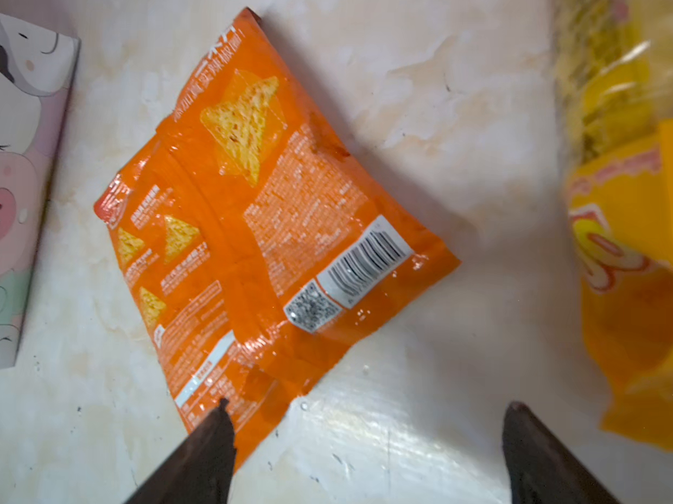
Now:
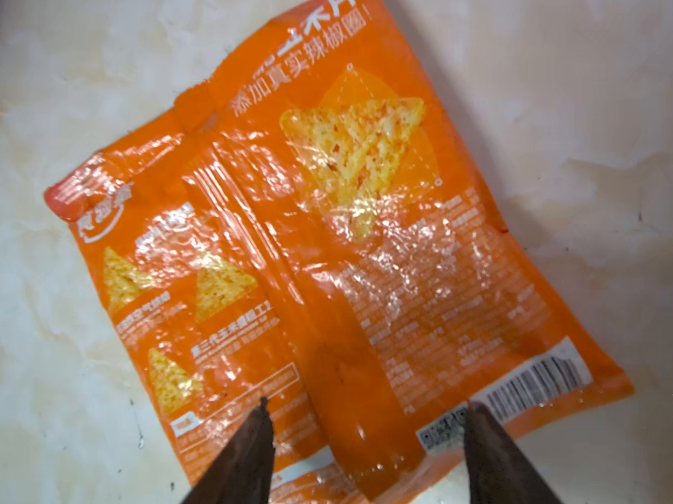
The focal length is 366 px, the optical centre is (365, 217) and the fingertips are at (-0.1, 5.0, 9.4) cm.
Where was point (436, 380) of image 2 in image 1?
[297, 268]
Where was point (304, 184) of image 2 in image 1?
[219, 156]
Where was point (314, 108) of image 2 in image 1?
[218, 103]
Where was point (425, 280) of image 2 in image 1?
[289, 200]
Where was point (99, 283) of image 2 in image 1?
[117, 253]
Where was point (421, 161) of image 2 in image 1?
[275, 116]
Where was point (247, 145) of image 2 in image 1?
[184, 139]
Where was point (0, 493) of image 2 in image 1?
[94, 458]
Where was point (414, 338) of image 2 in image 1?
[288, 245]
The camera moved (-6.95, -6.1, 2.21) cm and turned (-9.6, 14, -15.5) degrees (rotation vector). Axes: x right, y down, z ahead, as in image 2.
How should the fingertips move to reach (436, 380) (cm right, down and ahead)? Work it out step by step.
In image 1: (297, 268)
Lens distortion: small
Without the rotation = (297, 268) rotated by (9.6, -14, 15.5) degrees = (196, 174)
Shift in x = 196 − 436 = -240 px
Pixels from centre = 196 − 365 = -169 px
Depth = (focal length × move right − pixels from centre × move ahead) / shift = (366 × (-6.95) − (-169) × 2.21) / (-240) = (-2543.7 − (-373.49)) / (-240) = -2170.21 / (-240) = 9.0 cm
Right of the camera ≈ 1.8 cm
Down from the camera ≈ 3.8 cm
From the fingertips = (right, down, depth) − fingertips = (1.8, 3.8, 9.0) − (-0.1, 5.0, 9.4) = (1.9, -1.2, -0.4) cm
Is that point where the fingertips would close? maybe
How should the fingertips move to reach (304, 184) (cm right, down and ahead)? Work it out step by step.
In image 1: (219, 156)
Lens distortion: small
Without the rotation = (219, 156) rotated by (9.6, -14, 15.5) degrees = (127, 18)
Shift in x = 127 − 304 = -177 px
Pixels from centre = 127 − 365 = -238 px
Depth = (focal length × move right − pixels from centre × move ahead) / shift = (366 × (-6.95) − (-238) × 2.21) / (-177) = (-2543.7 − (-525.98)) / (-177) = -2017.72 / (-177) = 11.4 cm
Right of the camera = (x − centre x) × depth / focal length = (304 − 365) × 11.4 / 366 = -1.9 cm
Down from the camera = (y − centre y) × depth / focal length = (184 − 217) × 11.4 / 366 = -1.0 cm
From the fingertips = (right, down, depth) − fingertips = (-1.9, -1.0, 11.4) − (-0.1, 5.0, 9.4) = (-1.8, -6.0, 2.0) cm
Is that point where the fingertips would close? no
